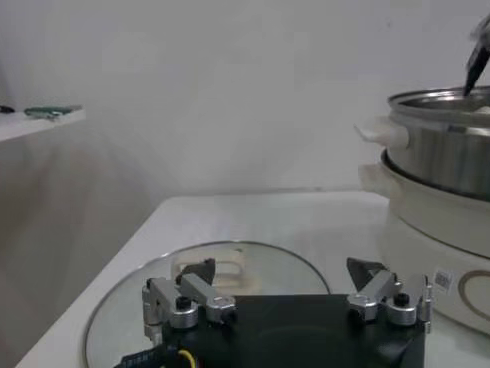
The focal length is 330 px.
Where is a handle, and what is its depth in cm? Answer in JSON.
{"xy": [380, 132], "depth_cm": 34.6}
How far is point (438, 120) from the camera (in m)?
0.29
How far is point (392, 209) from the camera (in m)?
0.39
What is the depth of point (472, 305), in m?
0.31
